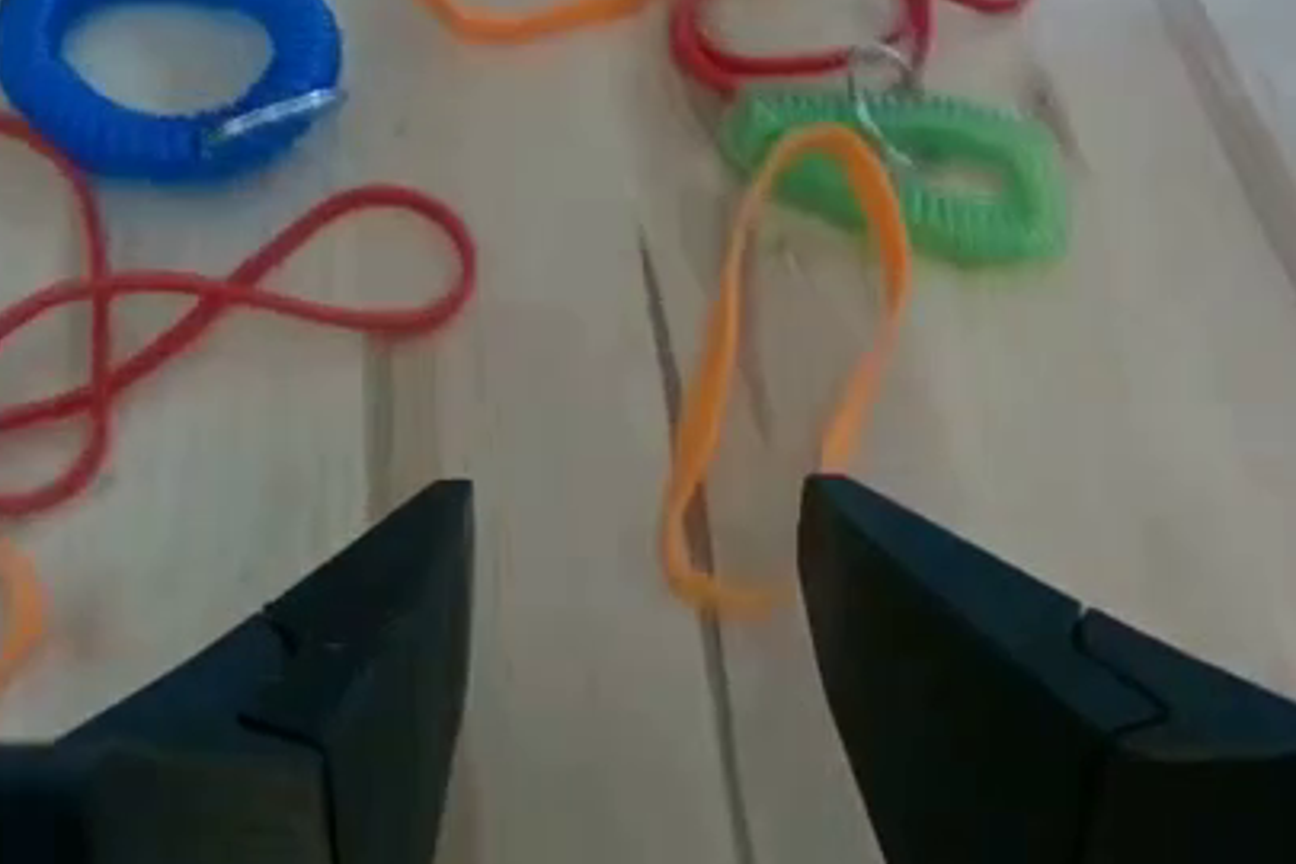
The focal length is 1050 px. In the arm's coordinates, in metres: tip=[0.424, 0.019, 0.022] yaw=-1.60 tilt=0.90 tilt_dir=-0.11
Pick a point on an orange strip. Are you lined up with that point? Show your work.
Orange strip: pixel (705, 590)
Where the gripper would land if lowered straight down: (616, 628)
Offset right in the image ≈ 0.013 m
Offset up in the image ≈ 0.005 m
Image right, in the arm's axes = (cos(yaw), sin(yaw)) = (cos(-1.60), sin(-1.60)) = (-0.029, -1.000)
Image up, in the arm's axes = (-sin(yaw), cos(yaw)) = (1.000, -0.029)
Move = offset right × image right + offset up × image up = 0.013 × (-0.029, -1.000) + 0.005 × (1.000, -0.029) = (0.005, -0.013) m
Goal = tip + move = (0.424, 0.019) + (0.005, -0.013) = (0.429, 0.006) m
Distance to move = √(0.005² + (-0.013)²) = 0.014 m
Lined up (within 0.02 m)? 0.014 < 0.02, so yes
